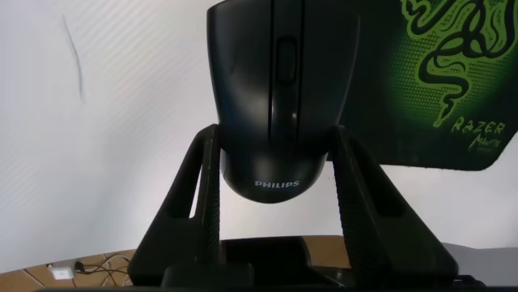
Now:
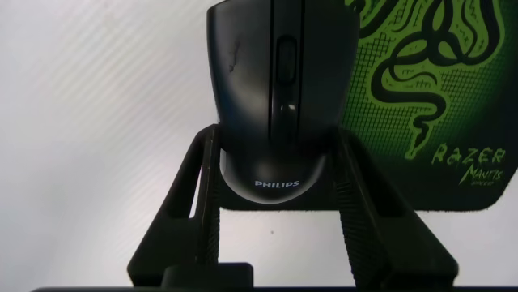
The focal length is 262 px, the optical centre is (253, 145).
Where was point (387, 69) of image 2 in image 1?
[432, 58]
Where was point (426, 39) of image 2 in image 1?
[463, 37]
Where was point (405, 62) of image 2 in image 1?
[445, 54]
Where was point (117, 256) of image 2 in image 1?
hidden
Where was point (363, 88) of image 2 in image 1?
[413, 71]
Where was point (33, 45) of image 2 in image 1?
[196, 26]
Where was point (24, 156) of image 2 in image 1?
[169, 108]
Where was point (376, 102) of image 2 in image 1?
[420, 82]
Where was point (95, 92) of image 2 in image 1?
hidden
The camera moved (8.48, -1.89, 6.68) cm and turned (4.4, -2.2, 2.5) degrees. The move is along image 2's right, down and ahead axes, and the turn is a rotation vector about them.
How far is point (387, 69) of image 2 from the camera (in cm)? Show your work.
In image 1: (432, 58)
Lens distortion: small
Without the rotation = (432, 58) rotated by (-4.4, 2.2, -2.5) degrees = (439, 70)
Disparity in x = 439 − 387 = 52 px
Pixels from centre = 439 − 253 = 186 px
Depth = (focal length × move right − pixels from centre × move ahead) ÷ disparity = (262 × 8.48 − 186 × 6.68) ÷ 52 = (2221.76 − 1242.48) ÷ 52 = 979.28 ÷ 52 = 18.8 cm
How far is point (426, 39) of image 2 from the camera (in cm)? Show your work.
In image 1: (463, 37)
Lens distortion: small
Without the rotation = (463, 37) rotated by (-4.4, 2.2, -2.5) degrees = (469, 48)
Disparity in x = 469 − 426 = 43 px
Pixels from centre = 469 − 253 = 216 px
Depth = (focal length × move right − pixels from centre × move ahead) ÷ disparity = (262 × 8.48 − 216 × 6.68) ÷ 43 = (2221.76 − 1442.88) ÷ 43 = 778.88 ÷ 43 = 18.1 cm
